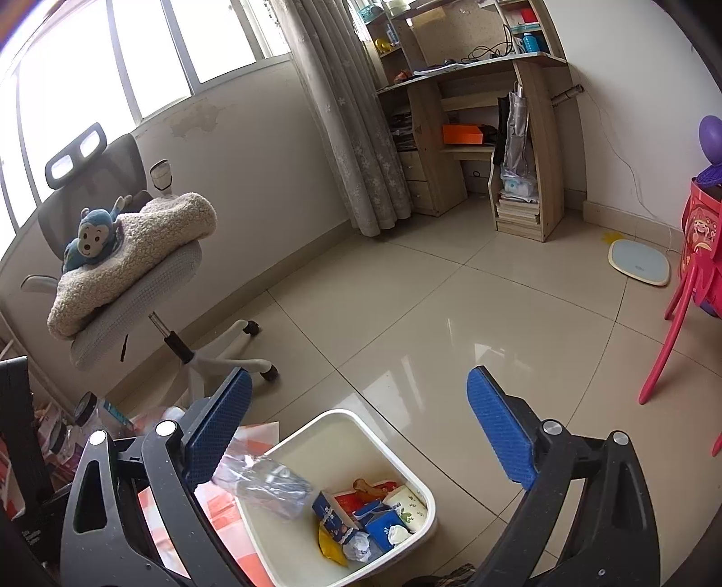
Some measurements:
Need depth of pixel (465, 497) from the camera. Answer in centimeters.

41.1

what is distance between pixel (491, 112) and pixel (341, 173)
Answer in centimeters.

78.8

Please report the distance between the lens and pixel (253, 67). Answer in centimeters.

95.1

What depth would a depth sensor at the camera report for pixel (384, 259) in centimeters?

121.3

